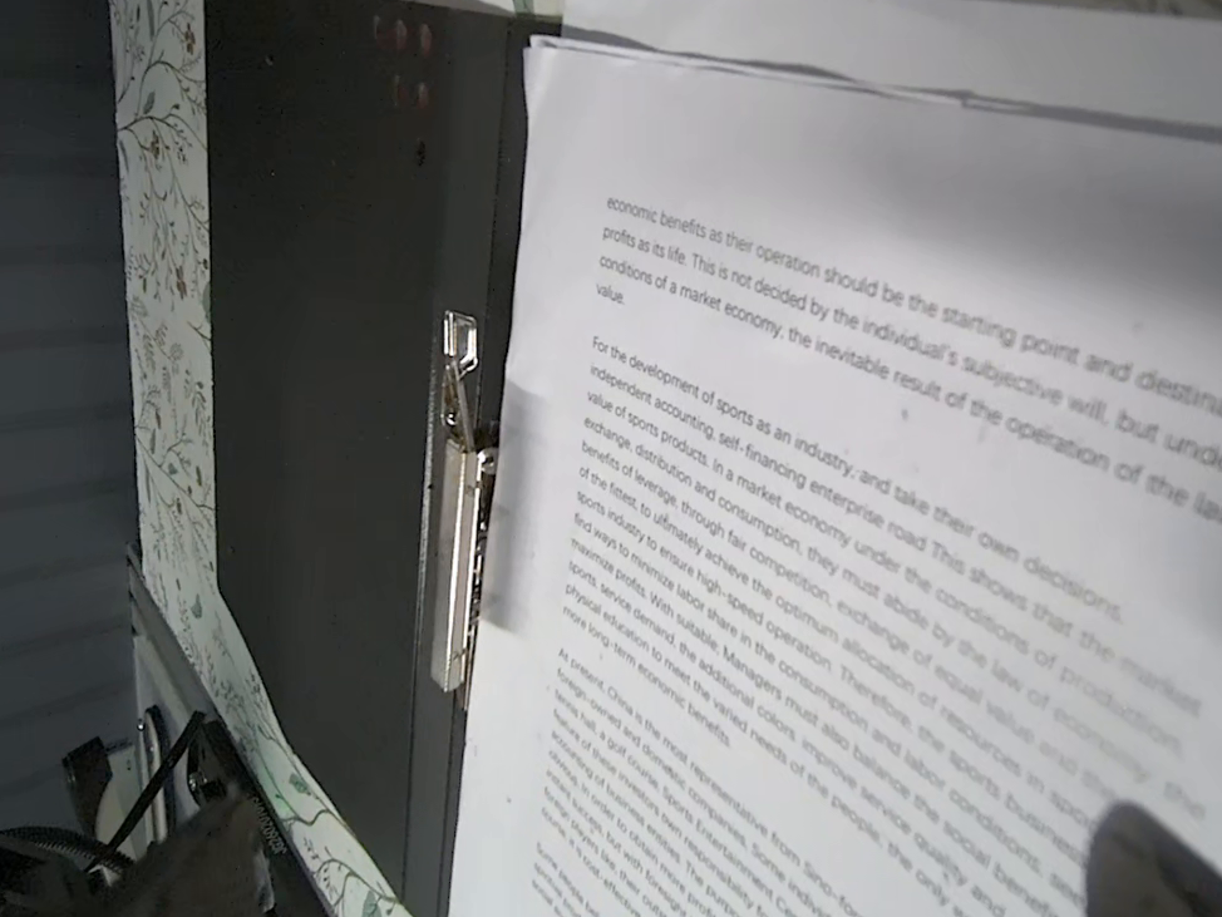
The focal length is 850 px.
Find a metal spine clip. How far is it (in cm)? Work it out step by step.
Pixel: (462, 444)
Opposite edges: (455, 692), (469, 317)
Size in pixels = √((469 - 455)² + (692 - 317)²) = 375 px
True size ≈ 9.8 cm
Depth = focal length · true size / size in pixels = 850 · 9.8 / 375 = 22.2 cm
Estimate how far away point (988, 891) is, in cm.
14.5
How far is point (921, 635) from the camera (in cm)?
15.0
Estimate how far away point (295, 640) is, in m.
0.384
